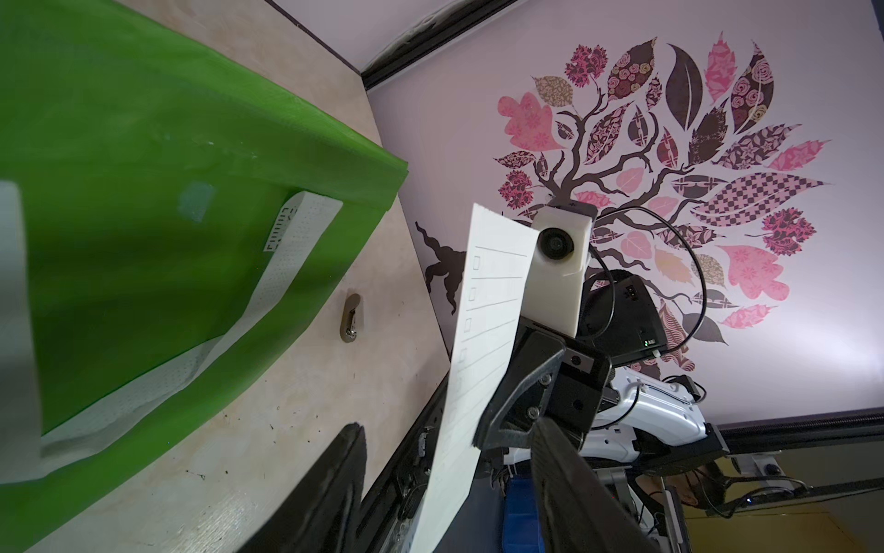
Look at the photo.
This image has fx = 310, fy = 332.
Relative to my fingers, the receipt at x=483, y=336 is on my right.
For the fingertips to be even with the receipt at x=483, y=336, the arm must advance 0.029 metres.
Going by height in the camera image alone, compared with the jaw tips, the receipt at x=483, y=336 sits higher.
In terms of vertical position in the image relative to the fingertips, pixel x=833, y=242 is further up.
